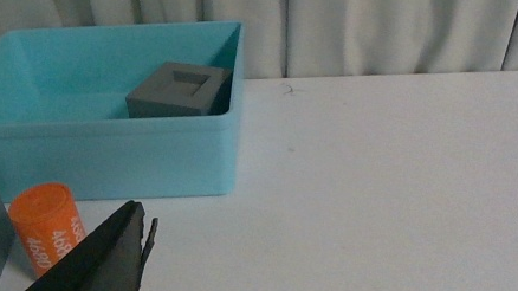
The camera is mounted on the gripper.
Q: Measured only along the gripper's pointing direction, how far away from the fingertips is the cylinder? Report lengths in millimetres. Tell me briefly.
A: The cylinder: 182 millimetres.
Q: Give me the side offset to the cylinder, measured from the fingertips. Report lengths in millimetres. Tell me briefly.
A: For the cylinder: 183 millimetres left.
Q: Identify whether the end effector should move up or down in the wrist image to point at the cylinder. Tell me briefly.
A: Down, toward the cylinder.
